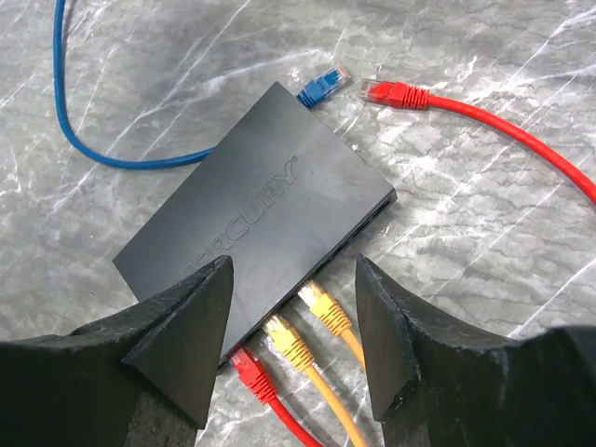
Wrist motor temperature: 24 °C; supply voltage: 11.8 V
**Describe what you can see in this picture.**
A flat, dark grey network box marked MERCURY lies on a grey marbled surface, with a red cable and two yellow-orange cables at its near edge. A blue cable runs behind the box, with its plug lying loose near another red cable's plug. Two black gripper fingers reach in from the bottom of the view.

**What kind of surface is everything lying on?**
Everything is lying on a grey, marble-patterned surface with pale veins.

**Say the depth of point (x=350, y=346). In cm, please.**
20.7

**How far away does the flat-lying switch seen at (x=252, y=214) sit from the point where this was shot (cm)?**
21.8

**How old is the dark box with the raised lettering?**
The photo doesn't show how old it is, so I can't tell.

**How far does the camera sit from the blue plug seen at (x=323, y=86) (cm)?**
24.2

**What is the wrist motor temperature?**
It is 24 °C.

